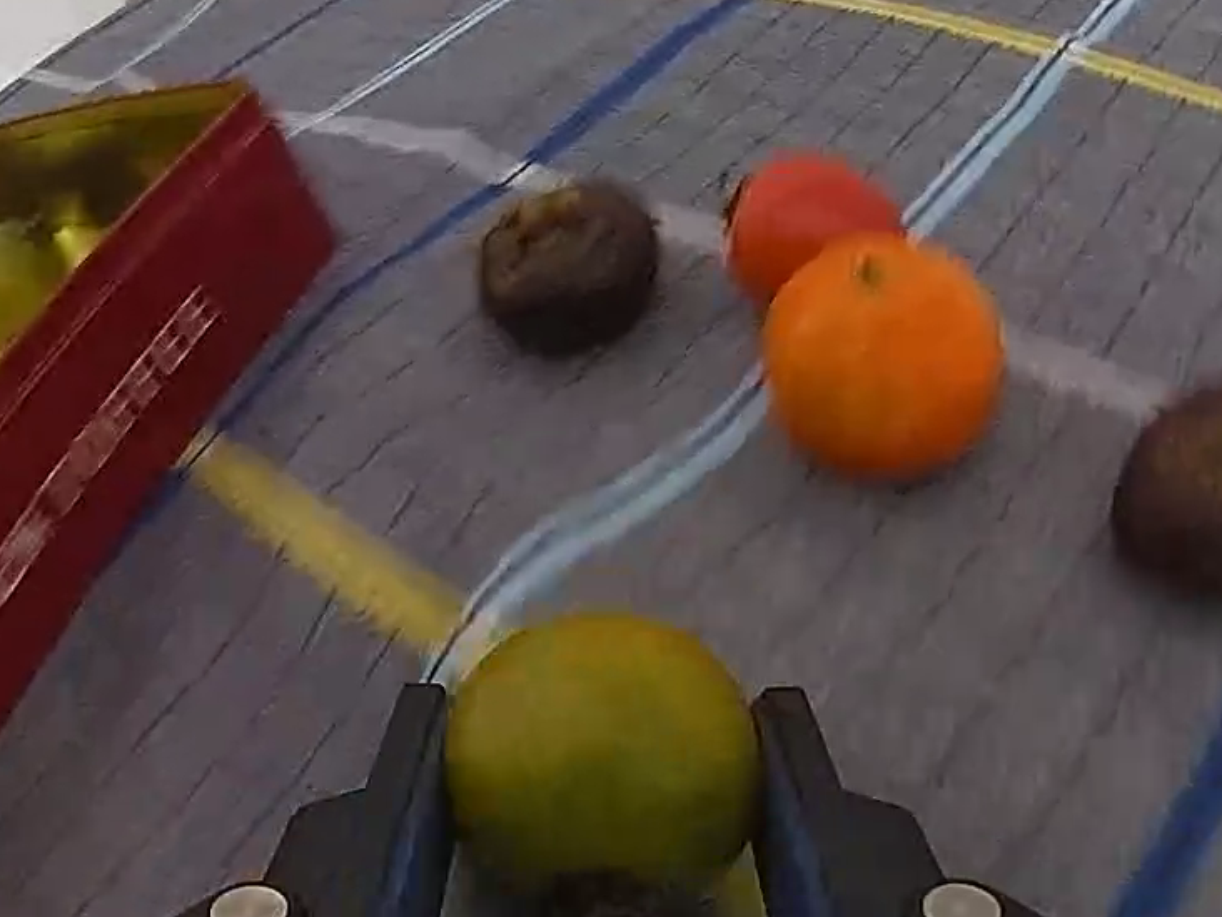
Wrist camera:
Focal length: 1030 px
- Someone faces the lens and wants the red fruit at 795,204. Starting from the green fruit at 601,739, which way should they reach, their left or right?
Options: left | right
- left
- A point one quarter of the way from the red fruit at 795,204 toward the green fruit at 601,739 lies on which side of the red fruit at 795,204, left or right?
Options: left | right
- left
